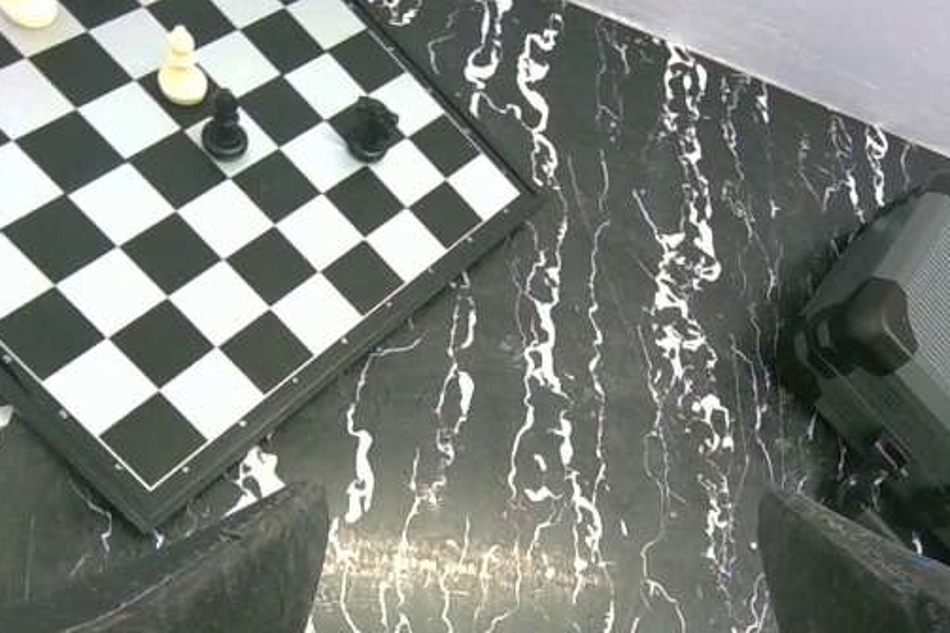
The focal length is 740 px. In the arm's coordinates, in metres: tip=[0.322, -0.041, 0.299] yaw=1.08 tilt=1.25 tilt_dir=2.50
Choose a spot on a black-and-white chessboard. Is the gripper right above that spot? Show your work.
Black-and-white chessboard: pixel (163, 297)
Where the gripper would land: (325, 606)
Gap right in the picture ≈ -0.102 m
Gap up in the picture ≈ 0.148 m
Picture right, in the arm's axes = (cos(yaw), sin(yaw)) = (cos(1.08), sin(1.08)) = (0.471, 0.882)
Picture up, in the arm's axes = (-sin(yaw), cos(yaw)) = (-0.882, 0.471)
Move = gap right × picture right + gap up × picture up = -0.102 × (0.471, 0.882) + 0.148 × (-0.882, 0.471) = (-0.179, -0.020) m
Target = tip + move = (0.322, -0.041) + (-0.179, -0.020) = (0.143, -0.061) m
Distance to move = √((-0.179)² + (-0.020)²) = 0.180 m
Lined up (within 0.02 m)? 0.180 ≥ 0.02, so no
